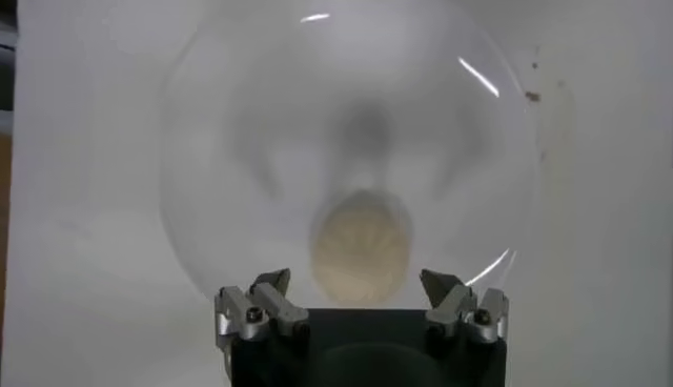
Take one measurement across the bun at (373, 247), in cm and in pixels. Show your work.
True size ≈ 8.6 cm
Endpoints: (310, 247), (410, 247)
Apparent size = 410 − 310 = 100 px
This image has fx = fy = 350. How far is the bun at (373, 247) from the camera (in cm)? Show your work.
Depth = focal length × true size / apparent size = 350 × 8.6 / 100 = 30.1 cm
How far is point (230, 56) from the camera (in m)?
0.281
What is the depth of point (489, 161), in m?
0.296
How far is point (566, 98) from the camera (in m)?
0.316
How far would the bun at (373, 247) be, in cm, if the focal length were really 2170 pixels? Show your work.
Depth = focal length × true size / apparent size = 2170 × 8.6 / 100 = 186.6 cm
